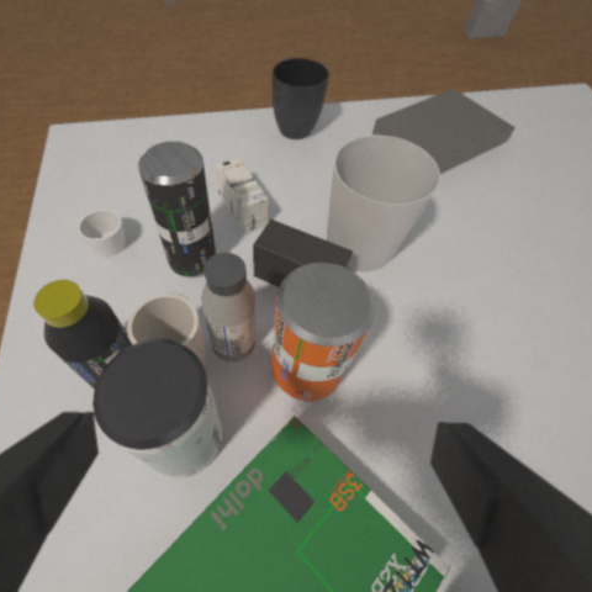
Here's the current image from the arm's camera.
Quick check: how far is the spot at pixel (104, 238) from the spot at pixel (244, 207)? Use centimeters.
14.9cm
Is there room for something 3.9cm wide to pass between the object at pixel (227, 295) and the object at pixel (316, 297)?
no
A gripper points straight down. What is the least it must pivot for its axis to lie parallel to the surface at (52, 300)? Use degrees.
90 deg
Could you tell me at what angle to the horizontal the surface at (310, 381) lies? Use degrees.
90 deg
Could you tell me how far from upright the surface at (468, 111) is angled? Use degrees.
90 deg
